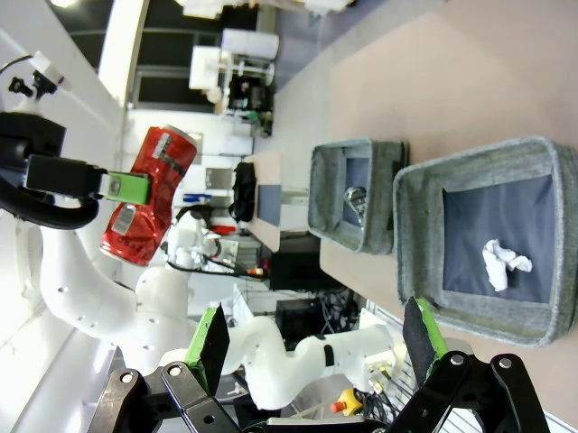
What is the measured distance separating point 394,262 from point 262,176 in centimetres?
175.1

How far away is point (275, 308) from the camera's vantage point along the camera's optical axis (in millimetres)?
3045

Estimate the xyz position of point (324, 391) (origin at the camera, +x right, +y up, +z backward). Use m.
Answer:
(0.284, -1.467, -2.618)

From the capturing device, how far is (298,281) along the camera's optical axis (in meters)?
1.96

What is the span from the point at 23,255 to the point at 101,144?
2.99 meters

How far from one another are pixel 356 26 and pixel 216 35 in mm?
3514

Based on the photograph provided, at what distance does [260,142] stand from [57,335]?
14.659 ft

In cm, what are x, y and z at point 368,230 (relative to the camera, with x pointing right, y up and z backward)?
(13.8, -1.1, -58.1)

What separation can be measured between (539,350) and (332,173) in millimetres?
642

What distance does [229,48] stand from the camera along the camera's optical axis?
4.56 m

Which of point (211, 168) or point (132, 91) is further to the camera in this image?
point (211, 168)

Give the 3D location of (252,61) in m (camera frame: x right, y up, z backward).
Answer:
(-0.646, 2.638, -4.877)

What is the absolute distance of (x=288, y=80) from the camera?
425.0cm

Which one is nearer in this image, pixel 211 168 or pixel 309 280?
pixel 309 280

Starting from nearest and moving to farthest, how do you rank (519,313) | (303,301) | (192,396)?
(192,396) → (519,313) → (303,301)

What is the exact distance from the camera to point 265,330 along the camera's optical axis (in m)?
0.76

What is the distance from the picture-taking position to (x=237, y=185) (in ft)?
8.29

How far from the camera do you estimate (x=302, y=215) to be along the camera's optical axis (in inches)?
89.08

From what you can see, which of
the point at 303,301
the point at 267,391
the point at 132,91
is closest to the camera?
the point at 267,391

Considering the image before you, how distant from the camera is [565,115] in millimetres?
274

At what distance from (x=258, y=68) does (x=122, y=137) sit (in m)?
2.73

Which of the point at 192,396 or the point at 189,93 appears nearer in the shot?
the point at 192,396

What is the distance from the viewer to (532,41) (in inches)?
11.83
